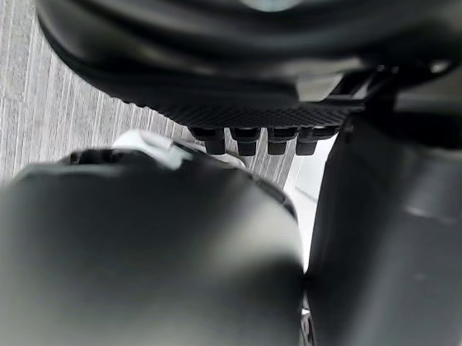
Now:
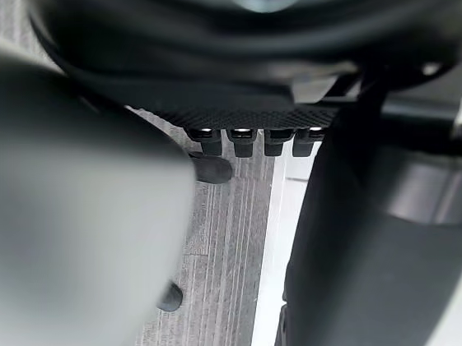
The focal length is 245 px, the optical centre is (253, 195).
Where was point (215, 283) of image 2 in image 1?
hidden
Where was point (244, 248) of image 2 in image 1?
hidden
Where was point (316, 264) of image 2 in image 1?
on the gripper
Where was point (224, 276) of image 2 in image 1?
hidden
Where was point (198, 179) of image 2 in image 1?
hidden
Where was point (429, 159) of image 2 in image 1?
on the gripper
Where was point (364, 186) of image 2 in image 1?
on the gripper
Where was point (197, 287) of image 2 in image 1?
hidden
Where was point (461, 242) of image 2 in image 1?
on the gripper
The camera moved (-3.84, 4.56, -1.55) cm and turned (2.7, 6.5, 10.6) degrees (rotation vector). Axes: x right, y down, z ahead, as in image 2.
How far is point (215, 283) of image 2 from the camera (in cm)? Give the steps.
In image 1: hidden, so can't triangulate
Depth by eye: about 65.5 cm
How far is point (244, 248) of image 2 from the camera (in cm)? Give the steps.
In image 1: hidden, so can't triangulate
Depth by eye: about 65.8 cm
